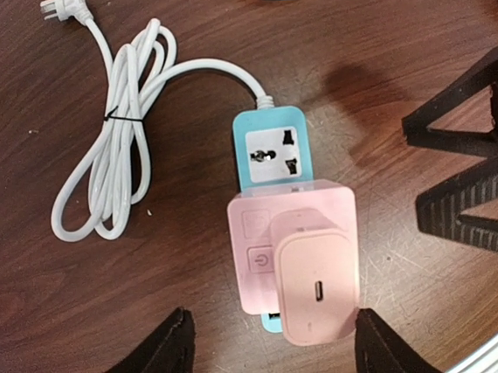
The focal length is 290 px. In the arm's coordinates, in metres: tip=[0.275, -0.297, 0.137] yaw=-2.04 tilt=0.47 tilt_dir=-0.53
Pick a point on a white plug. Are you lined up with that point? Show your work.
White plug: at (68, 3)
Spot straight below the gripper: (272, 288)
Gap right in the picture ≈ -0.189 m
Gap up in the picture ≈ 0.215 m
Picture right, in the arm's axes = (cos(yaw), sin(yaw)) = (cos(-2.04), sin(-2.04)) = (-0.452, -0.892)
Picture up, in the arm's axes = (-sin(yaw), cos(yaw)) = (0.892, -0.452)
Move = gap right × picture right + gap up × picture up = -0.189 × (-0.452, -0.892) + 0.215 × (0.892, -0.452) = (0.277, 0.071) m
Goal = tip + move = (0.275, -0.297) + (0.277, 0.071) = (0.552, -0.226) m
Distance to move = √(0.277² + 0.071²) = 0.286 m
Lined up (within 0.02 m)? 0.286 ≥ 0.02, so no
